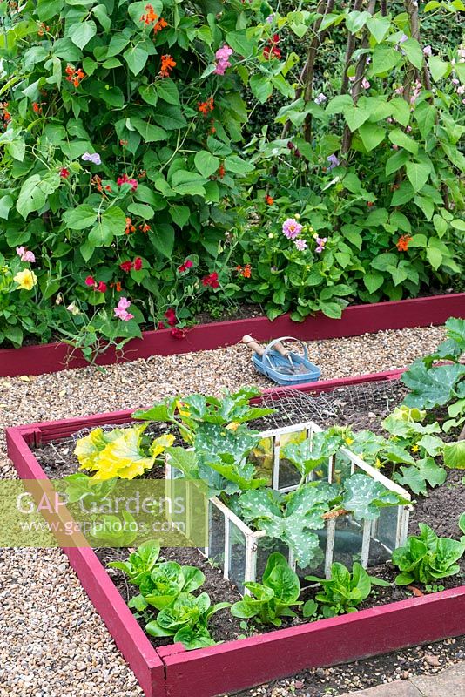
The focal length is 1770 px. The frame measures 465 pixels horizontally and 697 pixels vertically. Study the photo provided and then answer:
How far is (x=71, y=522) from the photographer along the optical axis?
5.37 metres

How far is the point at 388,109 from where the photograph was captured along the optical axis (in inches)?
339

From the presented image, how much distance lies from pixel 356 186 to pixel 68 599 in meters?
4.40

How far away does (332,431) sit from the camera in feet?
17.3

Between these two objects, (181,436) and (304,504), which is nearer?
(304,504)

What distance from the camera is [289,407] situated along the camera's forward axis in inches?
267

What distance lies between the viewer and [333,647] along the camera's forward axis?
444 centimetres

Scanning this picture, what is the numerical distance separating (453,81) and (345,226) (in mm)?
1373

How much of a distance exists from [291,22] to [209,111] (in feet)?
2.42

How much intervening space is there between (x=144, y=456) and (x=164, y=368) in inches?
94.7

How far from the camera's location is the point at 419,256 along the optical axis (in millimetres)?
9430

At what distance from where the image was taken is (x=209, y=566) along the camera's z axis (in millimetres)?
5087

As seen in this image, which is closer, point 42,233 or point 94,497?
point 94,497

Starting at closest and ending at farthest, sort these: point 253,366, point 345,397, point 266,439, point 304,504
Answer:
point 304,504
point 266,439
point 345,397
point 253,366

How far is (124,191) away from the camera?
774 cm

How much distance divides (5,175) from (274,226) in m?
1.49

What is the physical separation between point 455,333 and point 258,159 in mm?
3062

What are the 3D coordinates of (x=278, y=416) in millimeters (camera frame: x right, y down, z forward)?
(172, 253, 6625)

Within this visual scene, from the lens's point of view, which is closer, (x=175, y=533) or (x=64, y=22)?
(x=175, y=533)

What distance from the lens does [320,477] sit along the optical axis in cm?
554

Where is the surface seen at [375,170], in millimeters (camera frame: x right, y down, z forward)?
(757, -942, 9335)

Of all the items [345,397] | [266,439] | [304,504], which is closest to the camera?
[304,504]

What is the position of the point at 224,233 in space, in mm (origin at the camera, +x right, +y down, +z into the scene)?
(-41, -568, 8758)
